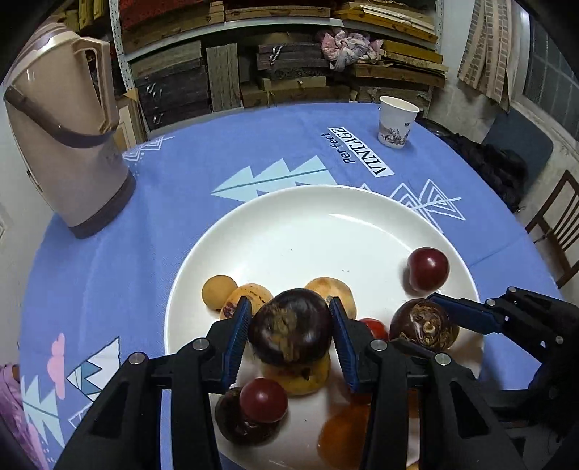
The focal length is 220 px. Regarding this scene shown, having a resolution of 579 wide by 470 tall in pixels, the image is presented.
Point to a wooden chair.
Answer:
(557, 231)

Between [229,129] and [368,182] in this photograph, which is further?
[229,129]

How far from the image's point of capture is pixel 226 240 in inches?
7.58

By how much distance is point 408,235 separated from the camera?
20.2cm

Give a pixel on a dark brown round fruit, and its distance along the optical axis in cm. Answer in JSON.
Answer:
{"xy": [290, 331], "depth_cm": 10.3}

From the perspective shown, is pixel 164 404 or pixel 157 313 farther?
pixel 157 313

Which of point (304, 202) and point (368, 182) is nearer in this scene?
point (304, 202)

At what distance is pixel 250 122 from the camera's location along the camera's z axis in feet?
1.331

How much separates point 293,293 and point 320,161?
251 mm

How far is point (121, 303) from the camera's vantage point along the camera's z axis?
0.184 metres

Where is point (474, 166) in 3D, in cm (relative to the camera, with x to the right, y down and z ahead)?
(88.4, -38.3, 74.5)

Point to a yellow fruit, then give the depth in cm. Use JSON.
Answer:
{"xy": [300, 378], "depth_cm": 11.4}

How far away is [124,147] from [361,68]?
52.24 inches

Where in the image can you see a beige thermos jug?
(69, 145)

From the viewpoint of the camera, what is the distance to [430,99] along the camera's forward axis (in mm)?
1047

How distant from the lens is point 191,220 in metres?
0.249

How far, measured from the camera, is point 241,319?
0.328 feet

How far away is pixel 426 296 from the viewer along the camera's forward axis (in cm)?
17.5

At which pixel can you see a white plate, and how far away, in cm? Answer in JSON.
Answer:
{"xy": [290, 224], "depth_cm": 21.8}

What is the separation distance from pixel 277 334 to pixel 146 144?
0.502 m

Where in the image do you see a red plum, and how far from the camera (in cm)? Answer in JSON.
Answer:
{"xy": [428, 269], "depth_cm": 15.5}

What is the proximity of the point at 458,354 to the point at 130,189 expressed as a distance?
0.473 m

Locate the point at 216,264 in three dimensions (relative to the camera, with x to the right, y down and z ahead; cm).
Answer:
(-6.4, 1.5, 18.4)
